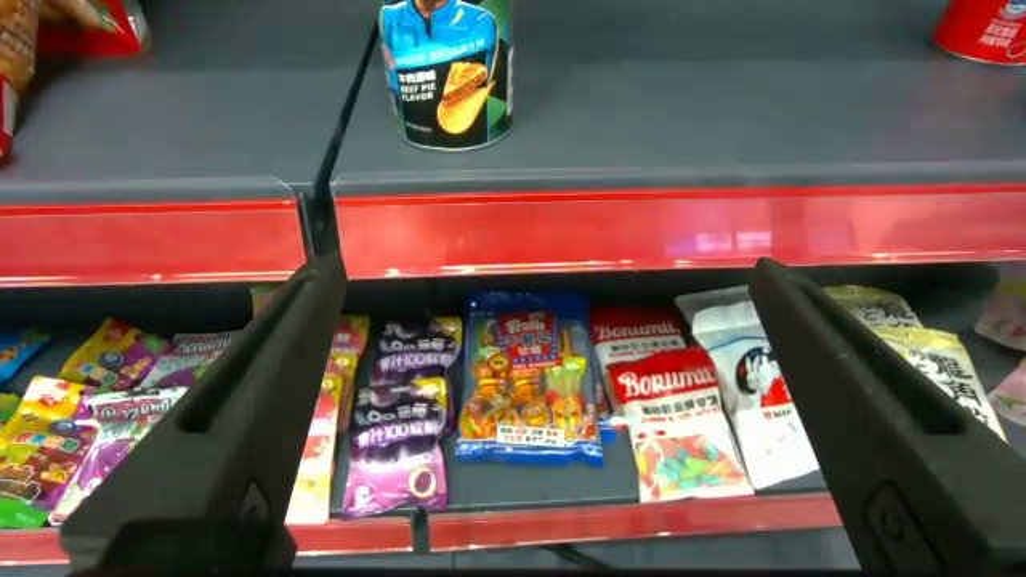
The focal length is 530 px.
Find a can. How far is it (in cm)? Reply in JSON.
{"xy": [446, 37], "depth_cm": 23.2}
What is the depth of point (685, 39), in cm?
38.2
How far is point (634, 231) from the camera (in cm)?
25.5
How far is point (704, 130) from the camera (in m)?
0.286
